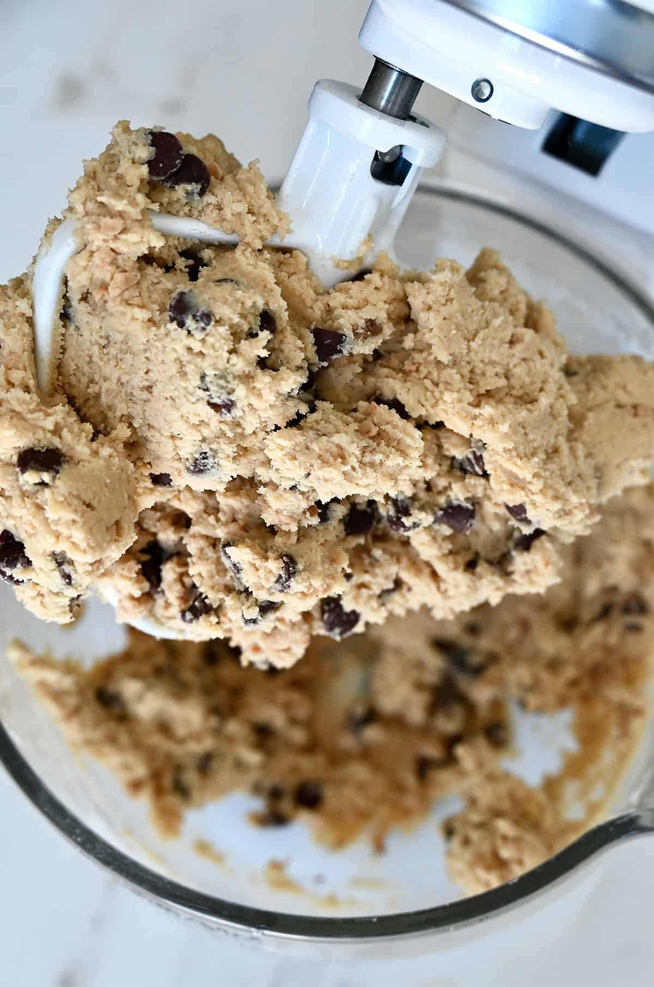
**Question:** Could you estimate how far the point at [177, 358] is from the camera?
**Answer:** roughly 28.3 cm

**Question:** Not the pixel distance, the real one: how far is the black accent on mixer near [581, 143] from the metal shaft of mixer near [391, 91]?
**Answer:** roughly 10.5 cm

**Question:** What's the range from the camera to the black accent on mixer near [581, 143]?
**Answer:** roughly 36.7 cm

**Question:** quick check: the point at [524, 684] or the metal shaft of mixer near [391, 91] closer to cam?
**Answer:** the metal shaft of mixer near [391, 91]

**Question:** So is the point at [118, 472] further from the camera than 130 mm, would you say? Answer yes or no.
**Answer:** yes

